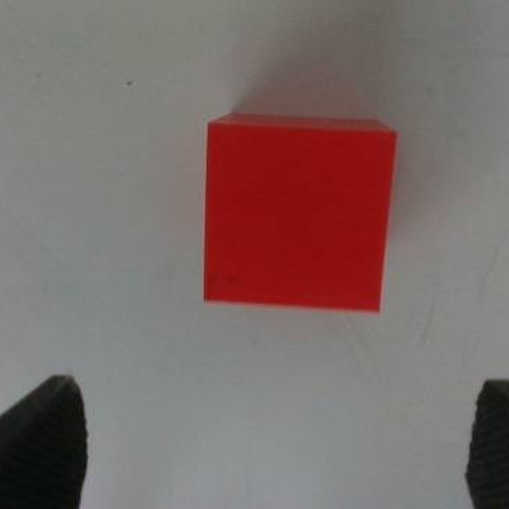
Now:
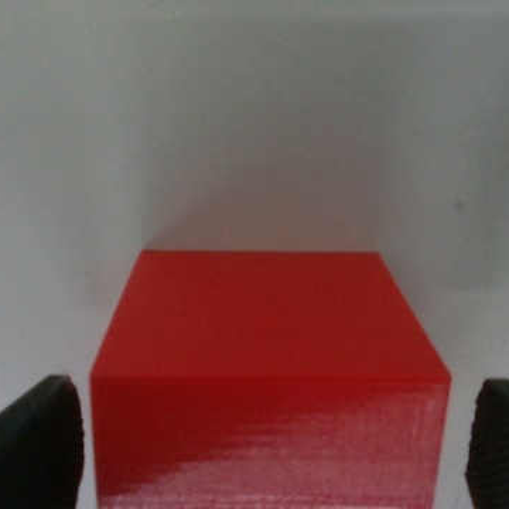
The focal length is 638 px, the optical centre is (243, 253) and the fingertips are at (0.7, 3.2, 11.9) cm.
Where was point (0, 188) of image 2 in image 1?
[151, 70]
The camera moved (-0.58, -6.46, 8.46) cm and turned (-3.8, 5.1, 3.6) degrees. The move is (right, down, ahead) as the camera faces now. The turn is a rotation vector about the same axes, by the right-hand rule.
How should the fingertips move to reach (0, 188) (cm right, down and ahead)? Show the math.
Same point in image 1: (151, 70)
Lens distortion: small
Corrected for the turn = (151, 70) rotated by (3.8, -5.1, -3.6) degrees = (76, 28)
Shift in y = 28 - 188 = -160 px
Pixels from centre = 28 - 253 = -225 px
Depth = (focal length * move down - pixels from centre * move ahead) / shift = (638 * (-6.46) - (-225) * 8.46) / (-160) = (-4121.48 - (-1903.5)) / (-160) = -2217.98 / (-160) = 13.9 cm
Right of the camera = (x - centre x) * depth / focal length = (0 - 243) * 13.9 / 638 = -5.3 cm
Down from the camera = (y - centre y) * depth / focal length = (188 - 253) * 13.9 / 638 = -1.4 cm
Offset = (right, down, depth) - fingertips = (-5.3, -1.4, 13.9) - (0.7, 3.2, 11.9) = (-6.0, -4.6, 2.0) cm
Between the fingers? no
